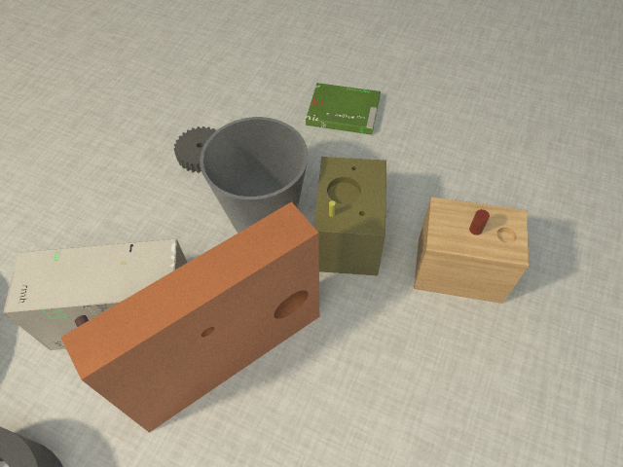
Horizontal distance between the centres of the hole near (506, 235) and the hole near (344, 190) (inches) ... 5.3 inches
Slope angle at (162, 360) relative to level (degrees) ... 90 deg
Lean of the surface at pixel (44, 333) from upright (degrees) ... 0 deg
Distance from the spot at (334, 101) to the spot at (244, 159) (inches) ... 5.7 inches
